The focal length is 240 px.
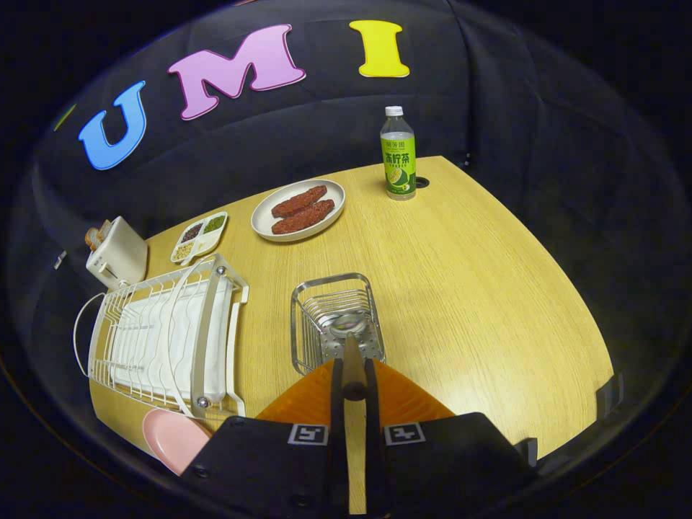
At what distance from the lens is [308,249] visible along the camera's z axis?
1.288 feet

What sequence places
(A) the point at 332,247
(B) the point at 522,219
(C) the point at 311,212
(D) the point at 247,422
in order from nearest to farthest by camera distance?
(D) the point at 247,422 < (A) the point at 332,247 < (C) the point at 311,212 < (B) the point at 522,219

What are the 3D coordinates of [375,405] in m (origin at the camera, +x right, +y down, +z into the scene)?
(0.012, 0.072, 0.083)

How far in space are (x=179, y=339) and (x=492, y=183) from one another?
104.0cm

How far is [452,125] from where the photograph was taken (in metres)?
0.632

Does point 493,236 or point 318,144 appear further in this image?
point 318,144

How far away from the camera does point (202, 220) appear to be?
1.811 ft

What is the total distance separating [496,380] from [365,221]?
351 mm

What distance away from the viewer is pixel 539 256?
27.9 cm

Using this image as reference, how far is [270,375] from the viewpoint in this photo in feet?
0.789

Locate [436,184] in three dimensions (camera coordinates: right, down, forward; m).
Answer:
(0.197, -0.193, 0.471)

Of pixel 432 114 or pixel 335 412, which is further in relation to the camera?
pixel 432 114

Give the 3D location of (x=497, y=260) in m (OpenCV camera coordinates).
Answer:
(0.221, 0.000, 0.297)

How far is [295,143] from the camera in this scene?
1.883 ft

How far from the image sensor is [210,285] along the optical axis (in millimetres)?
272

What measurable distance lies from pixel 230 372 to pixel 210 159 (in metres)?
0.617

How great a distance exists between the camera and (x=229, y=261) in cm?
41.8

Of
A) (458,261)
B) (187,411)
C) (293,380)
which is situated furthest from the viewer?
(458,261)

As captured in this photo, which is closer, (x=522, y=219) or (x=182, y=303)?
(x=182, y=303)

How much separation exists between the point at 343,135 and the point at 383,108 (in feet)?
0.506

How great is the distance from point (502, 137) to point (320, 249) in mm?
744

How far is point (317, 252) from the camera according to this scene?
0.384 m

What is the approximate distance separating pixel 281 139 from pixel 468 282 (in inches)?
23.73
